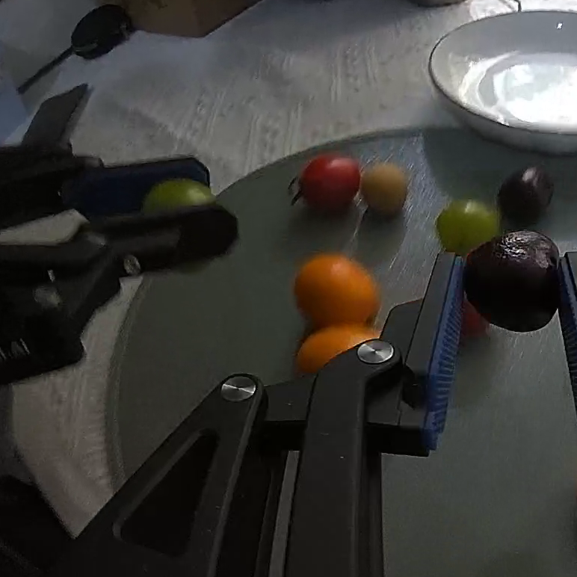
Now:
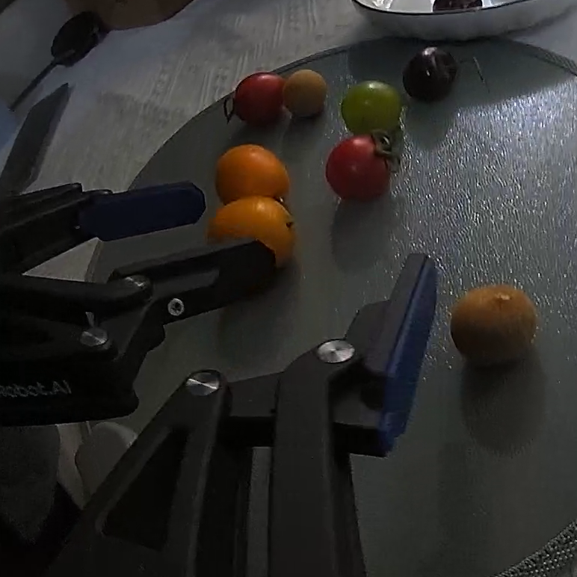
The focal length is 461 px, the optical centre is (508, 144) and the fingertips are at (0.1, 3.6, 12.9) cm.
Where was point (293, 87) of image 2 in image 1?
[372, 182]
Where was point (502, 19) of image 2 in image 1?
out of view
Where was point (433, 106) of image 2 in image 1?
[525, 227]
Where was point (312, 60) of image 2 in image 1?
[380, 138]
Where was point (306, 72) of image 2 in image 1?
[387, 165]
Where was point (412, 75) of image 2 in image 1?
[508, 196]
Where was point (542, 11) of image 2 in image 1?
out of view
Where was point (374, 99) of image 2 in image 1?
[474, 223]
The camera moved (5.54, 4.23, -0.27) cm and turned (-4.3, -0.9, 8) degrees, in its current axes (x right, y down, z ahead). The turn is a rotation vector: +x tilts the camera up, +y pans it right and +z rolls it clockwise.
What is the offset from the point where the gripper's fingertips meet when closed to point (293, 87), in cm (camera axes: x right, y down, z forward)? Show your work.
In image 1: (372, 182)
Lens distortion: too large to triangulate
Depth ~ 22.9 cm
Right of the camera ~ -11.6 cm
Down from the camera ~ -3.1 cm
From the fingertips = (right, down, depth) - fingertips = (-11.6, -3.1, 22.9) - (0.1, 3.6, 12.9) = (-11.7, -6.7, 10.0) cm
Between the fingers? no
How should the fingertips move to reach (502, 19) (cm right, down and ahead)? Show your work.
In image 1: out of view, so can't triangulate
Depth ~ 24.7 cm
Right of the camera = (x - centre x) * depth / focal length = (502 - 508) * 24.7 / 461 = -0.3 cm
Down from the camera = (y - centre y) * depth / focal length = (19 - 144) * 24.7 / 461 = -6.7 cm
From the fingertips = (right, down, depth) - fingertips = (-0.3, -6.7, 24.7) - (0.1, 3.6, 12.9) = (-0.4, -10.3, 11.8) cm
Between the fingers? no
